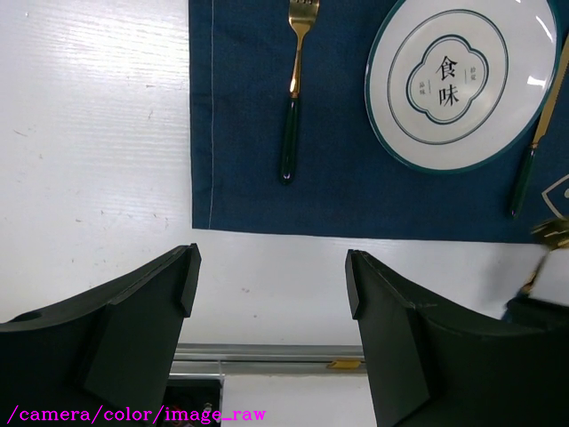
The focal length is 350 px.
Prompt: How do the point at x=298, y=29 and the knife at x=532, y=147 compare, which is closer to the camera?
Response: The point at x=298, y=29.

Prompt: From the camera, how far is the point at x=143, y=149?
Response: 32.7 cm.

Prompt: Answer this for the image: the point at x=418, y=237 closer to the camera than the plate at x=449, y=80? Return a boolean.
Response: False

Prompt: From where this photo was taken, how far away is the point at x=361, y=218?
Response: 37.8 cm.

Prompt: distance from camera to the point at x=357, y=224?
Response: 38.1 cm.

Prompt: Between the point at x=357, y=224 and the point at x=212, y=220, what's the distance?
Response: 15.5 cm.

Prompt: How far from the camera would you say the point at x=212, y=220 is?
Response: 36.2 cm.

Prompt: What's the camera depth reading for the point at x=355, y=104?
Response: 32.7 cm.

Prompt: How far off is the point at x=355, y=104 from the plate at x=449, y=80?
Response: 9.1 cm.

